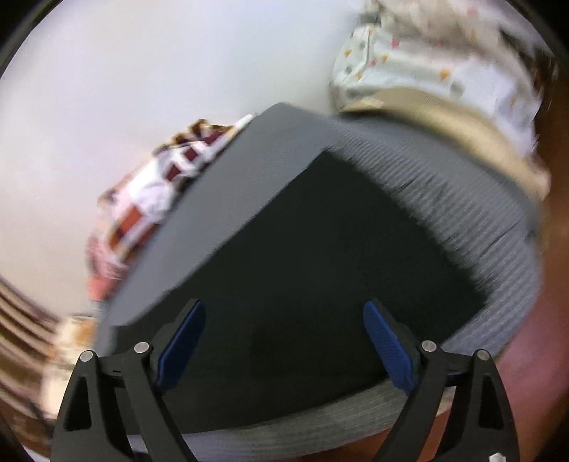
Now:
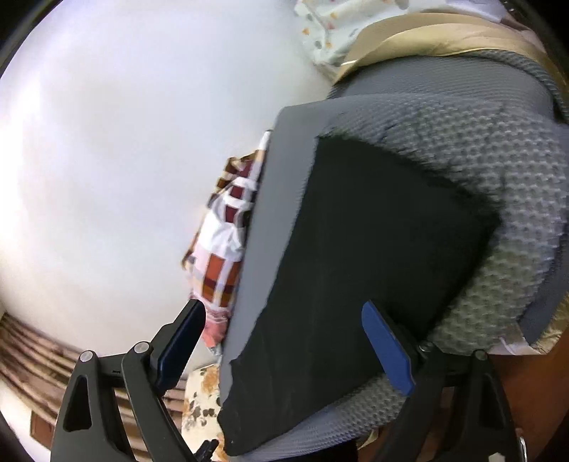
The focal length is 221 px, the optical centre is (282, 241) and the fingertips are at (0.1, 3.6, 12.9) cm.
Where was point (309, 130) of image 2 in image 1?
[314, 138]
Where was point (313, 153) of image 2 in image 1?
[311, 160]
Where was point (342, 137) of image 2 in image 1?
[350, 164]
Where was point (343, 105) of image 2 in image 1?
[360, 137]
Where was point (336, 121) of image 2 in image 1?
[349, 147]
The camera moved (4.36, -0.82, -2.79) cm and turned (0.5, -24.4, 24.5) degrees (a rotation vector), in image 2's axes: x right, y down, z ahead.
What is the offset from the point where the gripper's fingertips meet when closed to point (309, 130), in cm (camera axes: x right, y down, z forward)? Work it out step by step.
Match in image 1: (314, 138)
Lens distortion: too large to triangulate
Depth: about 27.8 cm
Right of the camera: about 3.7 cm
Down from the camera: about -15.5 cm
Offset = (right, down, depth) - fingertips = (3.7, -15.5, 27.8) - (0.1, 3.6, 12.9) = (3.6, -19.1, 14.9) cm
Would the fingertips close on that exact spot? no
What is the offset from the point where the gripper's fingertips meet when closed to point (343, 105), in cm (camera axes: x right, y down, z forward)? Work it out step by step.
Match in image 1: (360, 137)
Lens distortion: too large to triangulate
Depth: about 19.1 cm
Right of the camera: about 6.3 cm
Down from the camera: about -14.2 cm
Offset = (right, down, depth) - fingertips = (6.3, -14.2, 19.1) - (0.1, 3.6, 12.9) = (6.2, -17.8, 6.2) cm
Would the fingertips close on that exact spot? no
